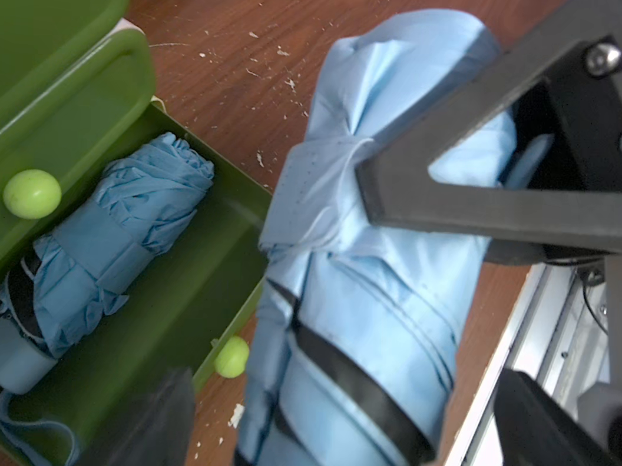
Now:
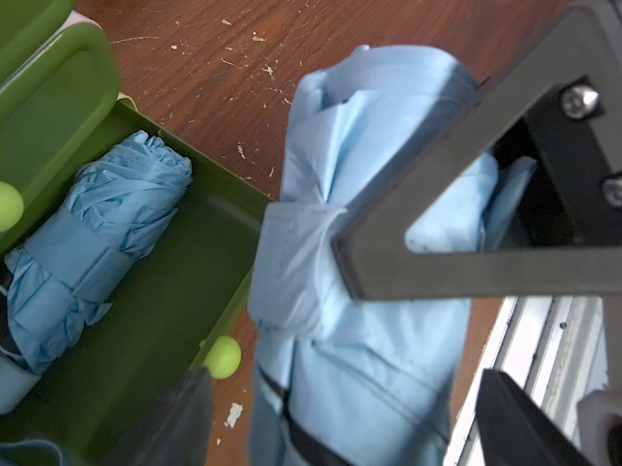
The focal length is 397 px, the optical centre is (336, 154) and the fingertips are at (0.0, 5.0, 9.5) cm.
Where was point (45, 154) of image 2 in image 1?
[82, 148]
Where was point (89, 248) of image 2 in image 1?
[114, 240]
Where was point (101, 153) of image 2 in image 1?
[128, 152]
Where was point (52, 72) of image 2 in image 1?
[97, 73]
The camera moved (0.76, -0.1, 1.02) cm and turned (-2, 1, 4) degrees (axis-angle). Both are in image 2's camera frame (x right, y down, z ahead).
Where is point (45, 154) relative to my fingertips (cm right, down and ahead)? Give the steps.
Match in image 1: (82, 148)
Lens distortion: small
With the camera's turn undone = (82, 148) rotated by (2, -1, -4) degrees = (72, 152)
Disparity in x = 72 - 45 = 27 px
Pixels from centre = 72 - 336 = -264 px
Depth = (focal length * move right - pixels from centre * move ahead) / disparity = (397 * 0.76 - (-264) * 1.02) / 27 = (301.72 - (-269.28)) / 27 = 571 / 27 = 21.1 cm
Right of the camera = (x - centre x) * depth / focal length = (45 - 336) * 21.1 / 397 = -15.5 cm
Down from the camera = (y - centre y) * depth / focal length = (154 - 154) * 21.1 / 397 = 0.0 cm
From the fingertips = (right, down, depth) - fingertips = (-15.5, 0.0, 21.1) - (0.0, 5.0, 9.5) = (-15.5, -5.0, 11.6) cm
Would the fingertips close on that exact spot? no
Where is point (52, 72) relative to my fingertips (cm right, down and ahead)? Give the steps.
Match in image 1: (97, 73)
Lens distortion: small
With the camera's turn undone = (97, 73) rotated by (2, -1, -4) degrees = (80, 75)
Disparity in x = 80 - 52 = 28 px
Pixels from centre = 80 - 336 = -256 px
Depth = (focal length * move right - pixels from centre * move ahead) / disparity = (397 * 0.76 - (-256) * 1.02) / 28 = (301.72 - (-261.12)) / 28 = 562.84 / 28 = 20.1 cm
Right of the camera ≈ -14.4 cm
Down from the camera ≈ -3.9 cm
From the fingertips = (right, down, depth) - fingertips = (-14.4, -3.9, 20.1) - (0.0, 5.0, 9.5) = (-14.4, -8.9, 10.6) cm
Would the fingertips close on that exact spot? no
